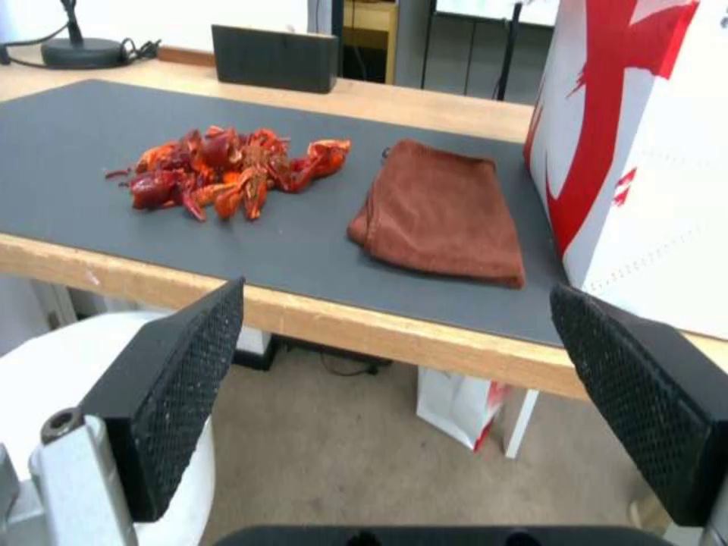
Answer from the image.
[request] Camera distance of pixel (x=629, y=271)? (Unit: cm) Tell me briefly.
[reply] The distance between the lens and pixel (x=629, y=271) is 25.6 cm.
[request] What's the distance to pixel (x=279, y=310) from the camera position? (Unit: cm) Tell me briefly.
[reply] From the lens, pixel (x=279, y=310) is about 26.9 cm away.
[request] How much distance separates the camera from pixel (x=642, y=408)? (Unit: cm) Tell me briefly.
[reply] The z-distance from the camera to pixel (x=642, y=408) is 8.3 cm.
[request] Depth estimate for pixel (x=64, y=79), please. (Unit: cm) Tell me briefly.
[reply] The camera is separated from pixel (x=64, y=79) by 64.6 cm.
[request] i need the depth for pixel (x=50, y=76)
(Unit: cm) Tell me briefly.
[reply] Pixel (x=50, y=76) is at a depth of 65.6 cm.
